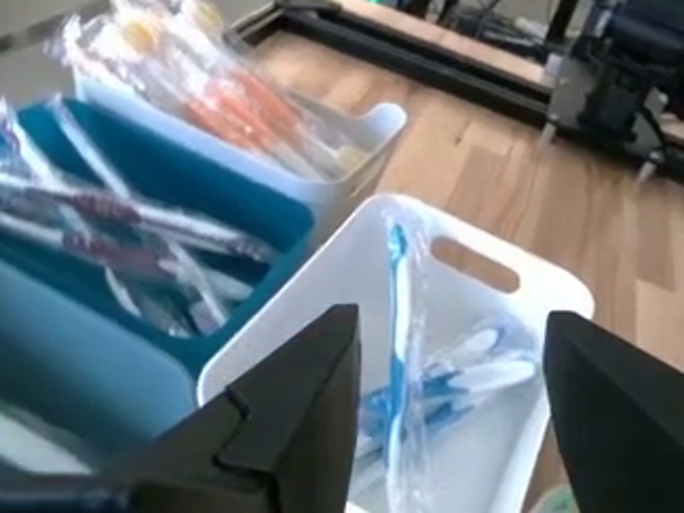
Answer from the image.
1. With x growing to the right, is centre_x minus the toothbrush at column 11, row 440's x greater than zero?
yes
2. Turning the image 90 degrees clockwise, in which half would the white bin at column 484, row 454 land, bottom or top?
bottom
